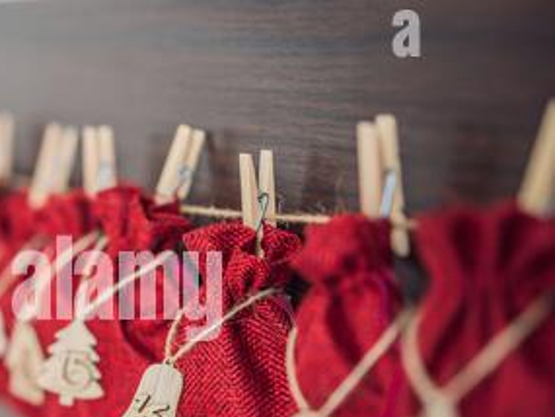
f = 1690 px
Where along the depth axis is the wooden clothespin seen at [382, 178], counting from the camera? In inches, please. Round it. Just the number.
22

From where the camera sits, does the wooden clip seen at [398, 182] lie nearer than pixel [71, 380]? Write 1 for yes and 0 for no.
1

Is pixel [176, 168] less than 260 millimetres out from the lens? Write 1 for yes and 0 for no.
0

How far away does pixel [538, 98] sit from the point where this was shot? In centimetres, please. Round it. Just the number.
51

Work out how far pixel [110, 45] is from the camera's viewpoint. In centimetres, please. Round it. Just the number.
71

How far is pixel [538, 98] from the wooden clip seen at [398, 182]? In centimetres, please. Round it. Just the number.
6

